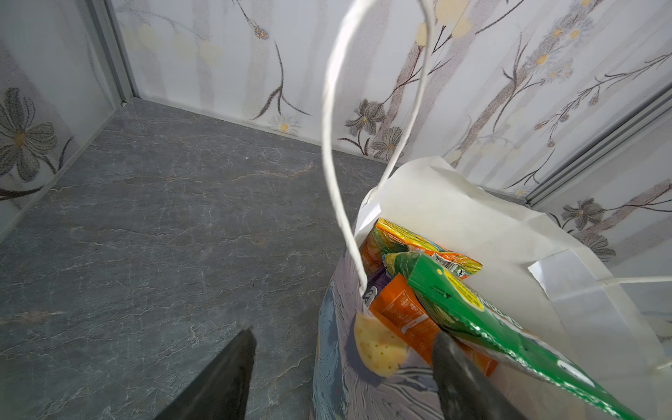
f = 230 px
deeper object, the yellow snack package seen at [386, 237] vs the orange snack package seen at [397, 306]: The yellow snack package
